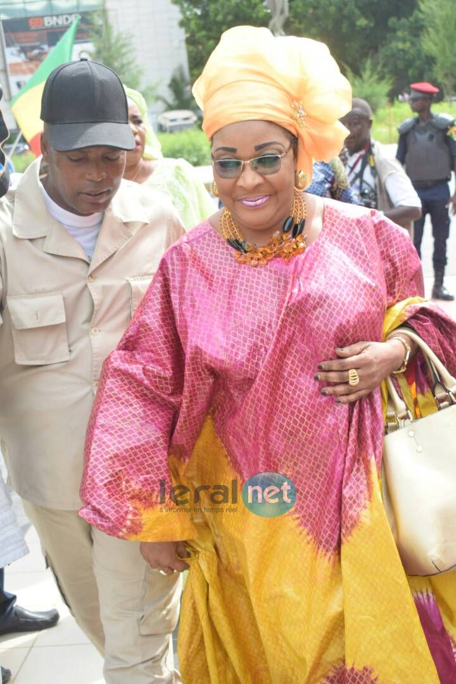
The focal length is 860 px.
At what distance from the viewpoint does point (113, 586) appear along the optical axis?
9.57 feet

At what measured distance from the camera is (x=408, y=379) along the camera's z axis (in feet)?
8.50

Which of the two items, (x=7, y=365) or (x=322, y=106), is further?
(x=7, y=365)

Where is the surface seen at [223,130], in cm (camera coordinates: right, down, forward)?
(-1, -59, 240)

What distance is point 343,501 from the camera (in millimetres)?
2373

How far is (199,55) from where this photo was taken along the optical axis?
174 feet

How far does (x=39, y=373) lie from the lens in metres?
2.91

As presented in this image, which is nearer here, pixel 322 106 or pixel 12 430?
pixel 322 106

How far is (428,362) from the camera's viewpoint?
2.50m

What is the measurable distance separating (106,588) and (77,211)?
1.30 m

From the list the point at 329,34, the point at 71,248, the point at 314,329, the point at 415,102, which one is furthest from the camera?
the point at 329,34

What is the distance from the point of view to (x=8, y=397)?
2.97 metres

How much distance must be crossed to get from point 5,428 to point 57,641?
1260mm

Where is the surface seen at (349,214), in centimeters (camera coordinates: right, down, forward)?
(36, -38, 255)

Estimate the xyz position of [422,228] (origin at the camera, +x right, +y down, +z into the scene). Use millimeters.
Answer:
(2081, -1219, 9211)

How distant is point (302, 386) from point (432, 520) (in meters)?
0.50

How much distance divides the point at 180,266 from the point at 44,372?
682 mm

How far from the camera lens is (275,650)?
2.54m

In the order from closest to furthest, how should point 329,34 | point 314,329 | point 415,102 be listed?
1. point 314,329
2. point 415,102
3. point 329,34

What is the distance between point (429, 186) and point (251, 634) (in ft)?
23.9

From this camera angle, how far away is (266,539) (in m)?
2.51

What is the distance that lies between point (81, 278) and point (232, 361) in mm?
756

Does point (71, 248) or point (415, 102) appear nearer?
point (71, 248)
